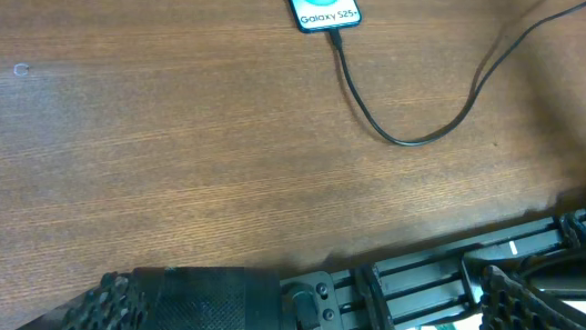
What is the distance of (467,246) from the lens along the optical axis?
1.083 ft

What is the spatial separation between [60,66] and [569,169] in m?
0.55

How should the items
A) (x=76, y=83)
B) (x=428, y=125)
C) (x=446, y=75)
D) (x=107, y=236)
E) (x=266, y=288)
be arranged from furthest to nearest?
(x=446, y=75), (x=428, y=125), (x=76, y=83), (x=107, y=236), (x=266, y=288)

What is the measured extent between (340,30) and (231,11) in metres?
0.12

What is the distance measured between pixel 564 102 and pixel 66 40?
56.3cm

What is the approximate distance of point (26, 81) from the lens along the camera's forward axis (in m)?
0.33

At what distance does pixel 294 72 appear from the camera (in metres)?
0.38

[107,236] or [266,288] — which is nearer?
[266,288]

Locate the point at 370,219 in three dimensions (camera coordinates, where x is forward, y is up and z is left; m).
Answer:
(0.342, -0.052, -0.074)

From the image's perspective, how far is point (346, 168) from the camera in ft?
1.16

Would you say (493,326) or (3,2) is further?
(3,2)

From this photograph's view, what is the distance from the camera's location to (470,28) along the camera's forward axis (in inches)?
17.37

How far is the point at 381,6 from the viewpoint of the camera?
42.7 centimetres

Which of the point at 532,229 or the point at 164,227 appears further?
the point at 532,229

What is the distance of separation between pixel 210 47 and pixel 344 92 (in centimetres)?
14.5

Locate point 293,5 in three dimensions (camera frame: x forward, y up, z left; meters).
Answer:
(0.397, 0.176, -0.001)

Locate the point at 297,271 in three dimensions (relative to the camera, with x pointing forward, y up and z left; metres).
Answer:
(0.317, -0.094, -0.005)

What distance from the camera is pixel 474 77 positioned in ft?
1.37

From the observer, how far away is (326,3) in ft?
1.32

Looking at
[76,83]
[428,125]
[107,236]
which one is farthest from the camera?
[428,125]

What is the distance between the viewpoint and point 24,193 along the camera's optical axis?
300mm

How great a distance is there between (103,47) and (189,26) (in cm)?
8.2

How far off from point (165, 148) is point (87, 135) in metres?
0.07
